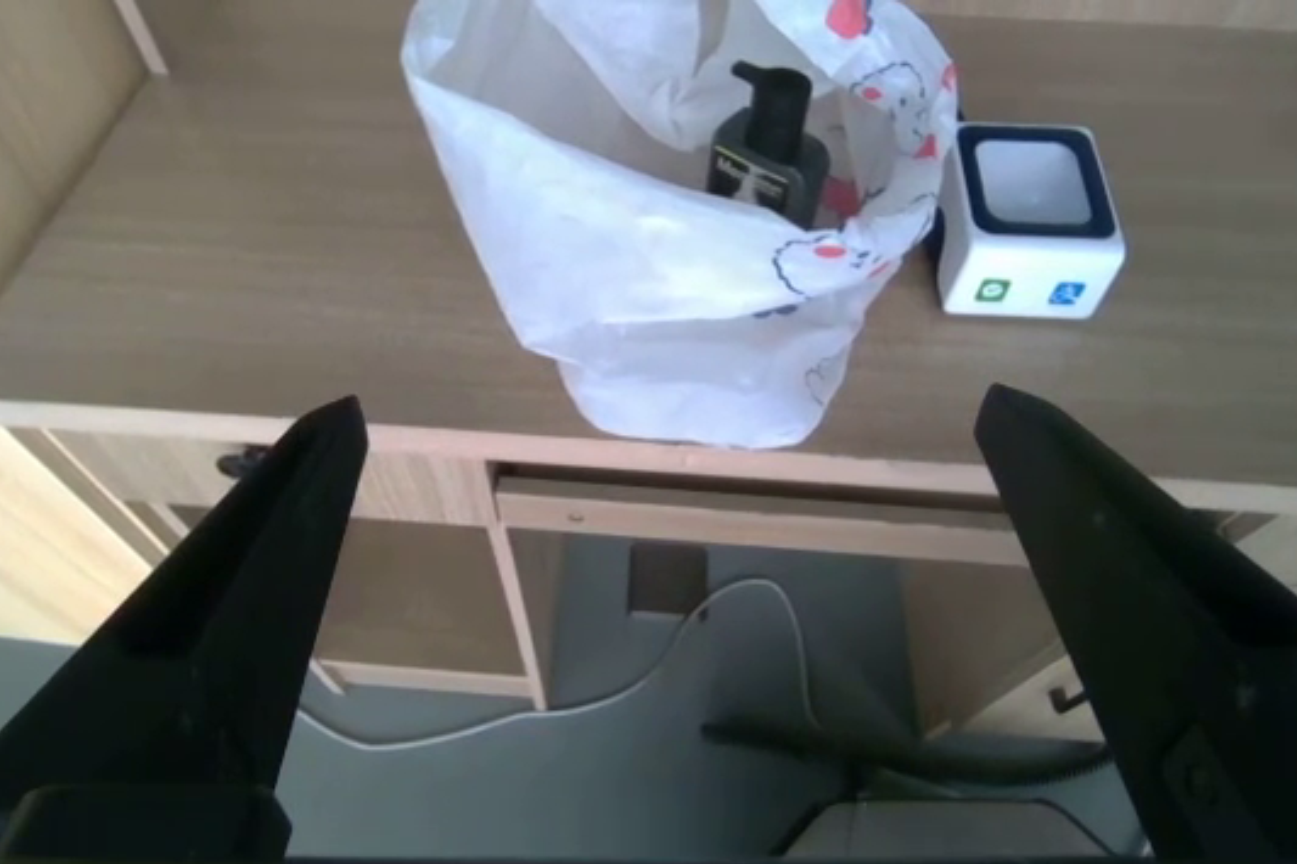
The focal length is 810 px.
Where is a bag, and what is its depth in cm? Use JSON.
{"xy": [687, 303], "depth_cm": 38.9}
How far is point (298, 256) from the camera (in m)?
0.537
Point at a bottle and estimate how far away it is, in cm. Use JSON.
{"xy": [770, 161], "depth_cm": 44.2}
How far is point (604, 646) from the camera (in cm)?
112.4
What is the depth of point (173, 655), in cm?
8.1
